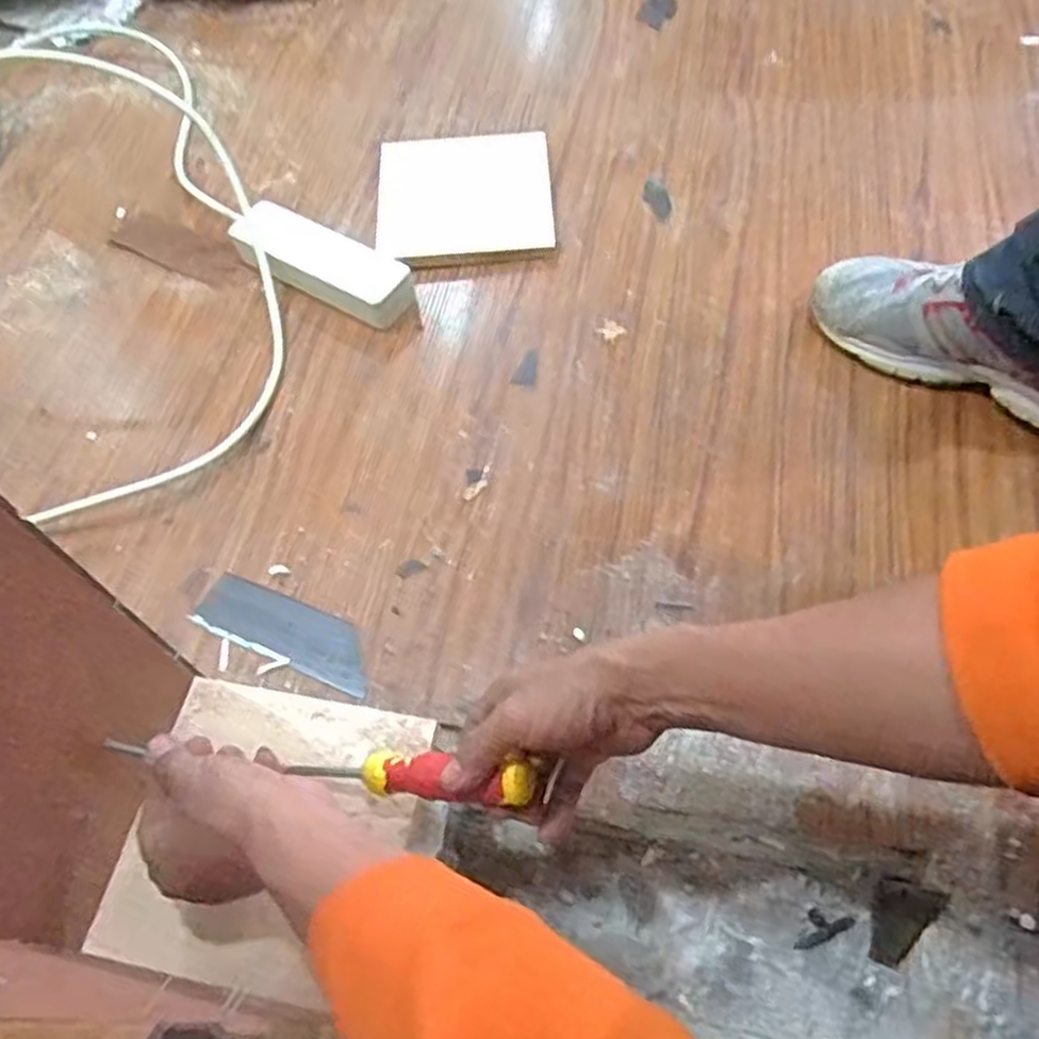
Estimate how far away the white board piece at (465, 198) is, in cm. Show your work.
Opposite edges: (377, 198), (553, 198)
True size: about 18.6 cm
Size in pixels = 553 - 377 = 176 px
Focal length: about 850 px
Distance from the camera = focal length * true size / size in pixels = 850 * 18.6 / 176 = 89.8 cm
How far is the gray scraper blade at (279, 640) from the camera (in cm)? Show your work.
Opposite edges: (196, 605), (366, 684)
True size: about 14.9 cm
Size in pixels = sqrt((366 - 196)^2 + (684 - 605)^2) = 187 px
Distance from the camera = focal length * true size / size in pixels = 850 * 14.9 / 187 = 67.7 cm
